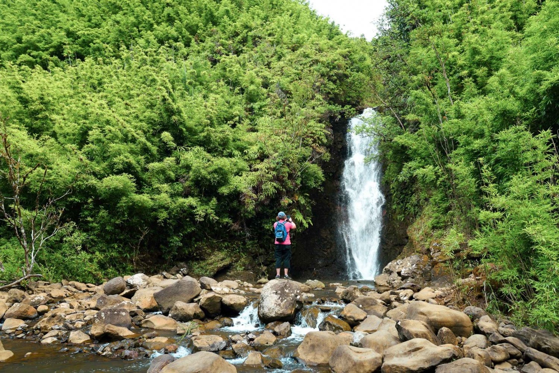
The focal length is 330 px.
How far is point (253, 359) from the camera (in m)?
5.23
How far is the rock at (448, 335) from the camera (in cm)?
516.0
